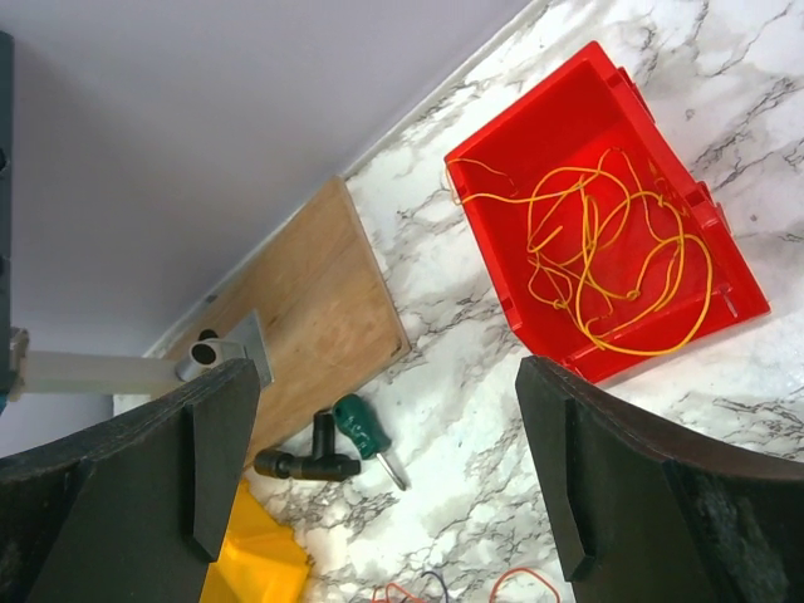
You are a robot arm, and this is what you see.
Input: Would the gripper's fingertips need to travel more than 90 cm in a straight line to reach the wooden board at (314, 285)?
Output: no
Input: From the wooden board at (314, 285), is the yellow bin at (260, 565) down or up in the frame?
Output: down
Input: If the gripper wants to steer clear of the yellow bin at (260, 565), which way should it move laterally?
Output: right
